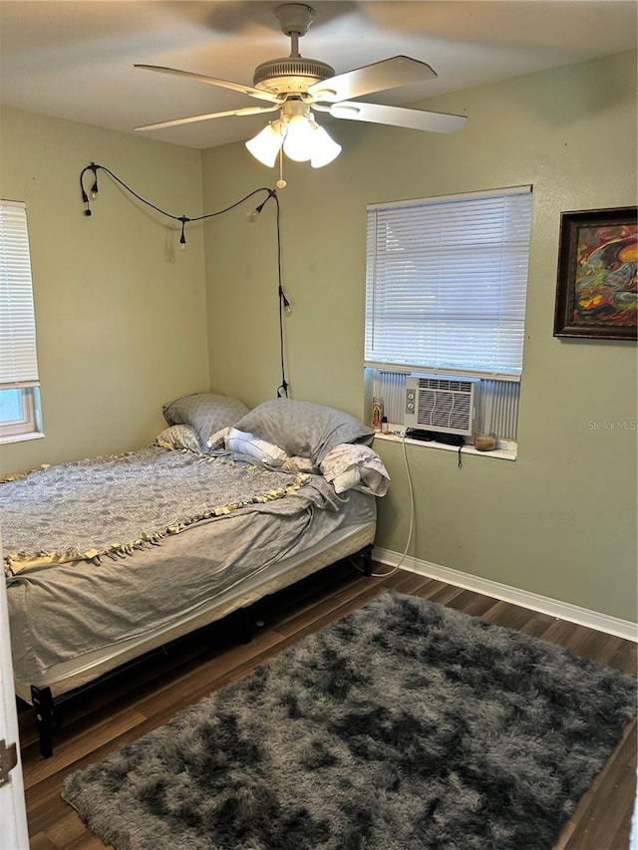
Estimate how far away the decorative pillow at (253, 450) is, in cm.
364.5
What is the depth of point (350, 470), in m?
3.338
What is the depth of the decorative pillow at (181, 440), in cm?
402.3
